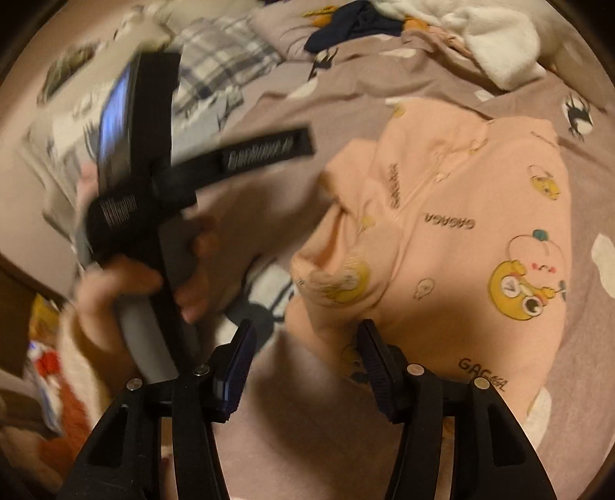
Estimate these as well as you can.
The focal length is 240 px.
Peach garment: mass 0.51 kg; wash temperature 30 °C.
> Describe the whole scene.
A peach garment with yellow cartoon characters and printed lettering lies on a bed covered with a brownish-pink patterned sheet. On the left, a hand holds a black handheld device with a screen, and two black gripper jaws reach in from the bottom edge. Pillows, a plaid cloth and other rumpled fabrics are in the background.
> How far into the scene is the point at (392, 161), counting from the camera?
~15.3 centimeters
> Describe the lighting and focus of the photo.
Dim, warm lighting; somewhat soft and blurry
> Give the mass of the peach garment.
0.51 kg
> Quick check: how far is the peach garment near (454, 239) from the point at (197, 77)?
~64.1 centimeters
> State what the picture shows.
The picture shows a peach printed garment lying on a bed, with a black gripper in front of it and a hand holding a black device to the left.
